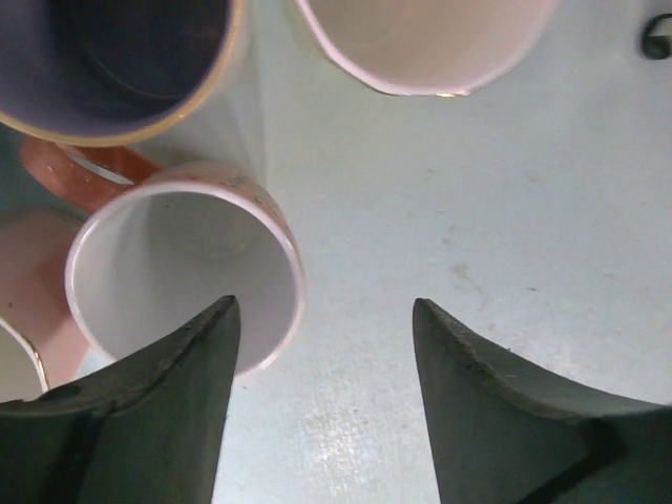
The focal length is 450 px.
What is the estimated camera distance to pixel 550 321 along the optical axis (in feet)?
1.038

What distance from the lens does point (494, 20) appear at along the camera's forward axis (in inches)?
5.71

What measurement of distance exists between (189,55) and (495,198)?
0.188 m

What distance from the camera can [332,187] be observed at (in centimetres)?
25.7

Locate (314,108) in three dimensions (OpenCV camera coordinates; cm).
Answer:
(-1.2, -7.6, 24.0)

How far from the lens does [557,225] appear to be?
0.946 ft

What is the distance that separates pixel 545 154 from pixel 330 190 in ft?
0.428

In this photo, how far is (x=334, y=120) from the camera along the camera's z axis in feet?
0.799

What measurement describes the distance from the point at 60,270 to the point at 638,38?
31.6 cm

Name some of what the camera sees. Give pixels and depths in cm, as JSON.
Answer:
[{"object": "patterned pink cup", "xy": [187, 278], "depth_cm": 24.2}, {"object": "purple cup", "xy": [70, 51], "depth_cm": 20.0}]

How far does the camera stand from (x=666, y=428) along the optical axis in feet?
0.139

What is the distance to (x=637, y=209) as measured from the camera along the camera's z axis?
29.3 centimetres

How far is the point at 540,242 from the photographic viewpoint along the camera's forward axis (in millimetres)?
291

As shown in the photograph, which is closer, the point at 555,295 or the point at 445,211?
the point at 445,211

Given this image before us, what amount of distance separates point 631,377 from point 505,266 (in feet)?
0.516

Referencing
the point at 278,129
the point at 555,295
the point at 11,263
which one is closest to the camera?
the point at 11,263

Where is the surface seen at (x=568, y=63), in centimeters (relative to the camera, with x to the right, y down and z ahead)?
(12.9, -10.5, 25.1)

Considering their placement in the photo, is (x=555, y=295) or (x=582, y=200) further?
(x=555, y=295)
